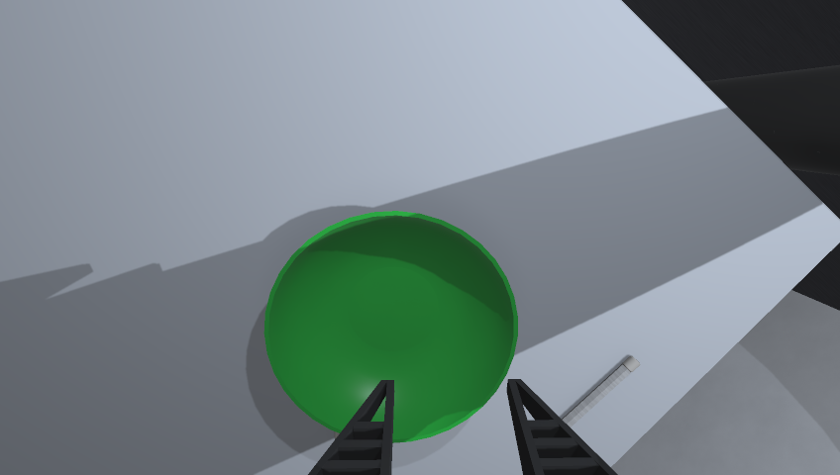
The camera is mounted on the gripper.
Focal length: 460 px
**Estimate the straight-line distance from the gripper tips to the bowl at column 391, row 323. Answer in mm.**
The distance separating the bowl at column 391, row 323 from the fingertips is 242 mm.

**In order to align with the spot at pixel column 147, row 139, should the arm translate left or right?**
Relative to the gripper, the spot at pixel column 147, row 139 is on the left.

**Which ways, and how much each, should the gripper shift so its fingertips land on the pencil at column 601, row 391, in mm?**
To bring the fingertips to the pencil at column 601, row 391, the gripper must move 146 mm to the right, 204 mm down and 180 mm forward.

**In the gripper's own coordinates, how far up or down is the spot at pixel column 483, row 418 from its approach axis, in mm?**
On the wrist cam picture, the spot at pixel column 483, row 418 is away from where the fingers aim, vertically, by 233 mm down.

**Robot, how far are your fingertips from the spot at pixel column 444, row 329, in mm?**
From the end effector fingertips to the spot at pixel column 444, row 329 it is 244 mm.

